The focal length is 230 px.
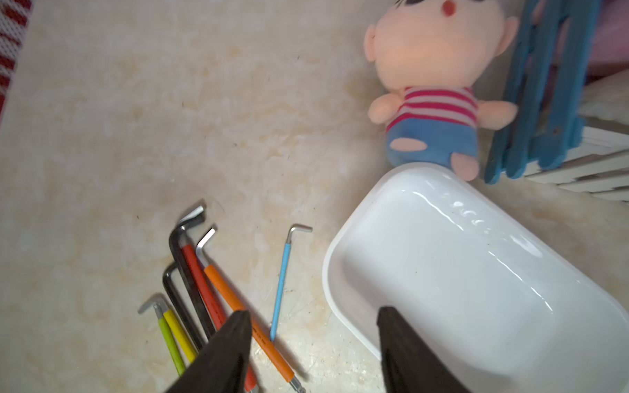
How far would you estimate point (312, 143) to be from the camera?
0.31m

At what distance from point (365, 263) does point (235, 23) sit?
37.3cm

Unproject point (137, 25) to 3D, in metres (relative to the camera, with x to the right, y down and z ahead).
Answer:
(-0.287, -0.259, 0.371)

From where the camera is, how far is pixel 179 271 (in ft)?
1.01

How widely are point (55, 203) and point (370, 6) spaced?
0.54 meters

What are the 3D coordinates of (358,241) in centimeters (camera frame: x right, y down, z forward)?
(5.3, 5.0, 28.2)

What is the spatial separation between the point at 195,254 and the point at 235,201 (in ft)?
0.28

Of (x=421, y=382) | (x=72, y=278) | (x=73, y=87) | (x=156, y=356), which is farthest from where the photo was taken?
(x=73, y=87)

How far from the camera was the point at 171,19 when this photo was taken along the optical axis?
36.5 cm

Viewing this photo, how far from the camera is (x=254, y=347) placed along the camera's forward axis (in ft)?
0.93

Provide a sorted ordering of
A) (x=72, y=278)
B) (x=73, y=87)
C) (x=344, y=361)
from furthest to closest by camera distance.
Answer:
(x=73, y=87) > (x=72, y=278) > (x=344, y=361)

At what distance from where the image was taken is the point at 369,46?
0.24 meters

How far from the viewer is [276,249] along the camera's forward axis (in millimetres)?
297

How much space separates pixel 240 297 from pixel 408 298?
20.3 centimetres

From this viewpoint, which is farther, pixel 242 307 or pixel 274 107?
pixel 274 107

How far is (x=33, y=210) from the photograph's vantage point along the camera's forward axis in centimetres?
34.5

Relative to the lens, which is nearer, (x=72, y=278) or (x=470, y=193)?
(x=470, y=193)

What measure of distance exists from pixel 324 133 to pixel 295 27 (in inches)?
6.27

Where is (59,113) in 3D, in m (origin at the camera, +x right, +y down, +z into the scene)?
(-0.411, -0.124, 0.364)

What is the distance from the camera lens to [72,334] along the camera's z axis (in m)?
0.31

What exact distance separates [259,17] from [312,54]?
104 millimetres

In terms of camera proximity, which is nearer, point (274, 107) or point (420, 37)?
point (420, 37)

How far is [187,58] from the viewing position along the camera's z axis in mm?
351
